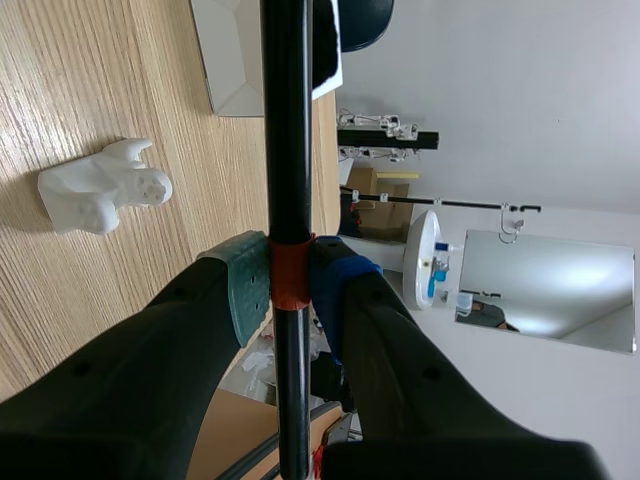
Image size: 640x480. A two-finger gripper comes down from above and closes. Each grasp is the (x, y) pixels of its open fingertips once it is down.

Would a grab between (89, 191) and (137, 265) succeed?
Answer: No

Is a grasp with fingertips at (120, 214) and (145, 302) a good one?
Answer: No

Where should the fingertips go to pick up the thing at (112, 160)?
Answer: [[52, 236], [150, 152]]

